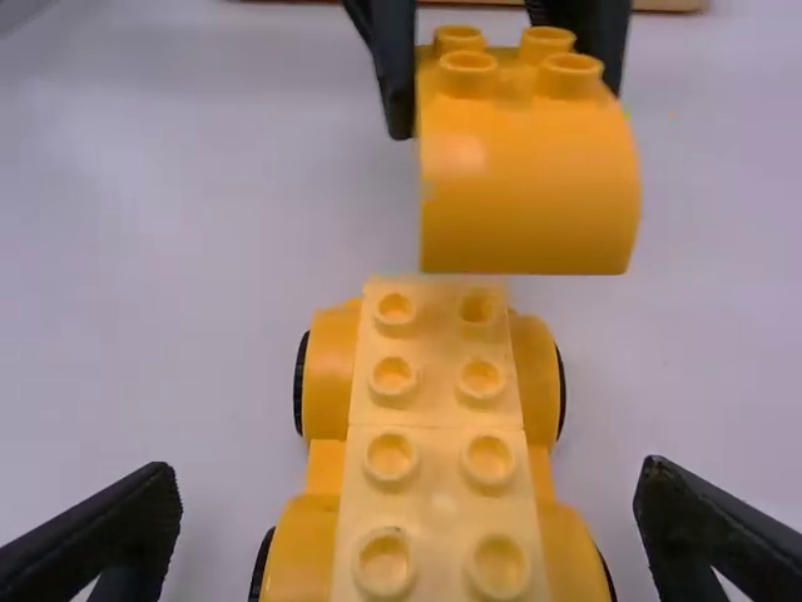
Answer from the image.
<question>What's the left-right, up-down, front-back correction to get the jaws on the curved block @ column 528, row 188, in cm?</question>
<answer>1.7 cm to the right, 5.8 cm up, 0.1 cm back</answer>
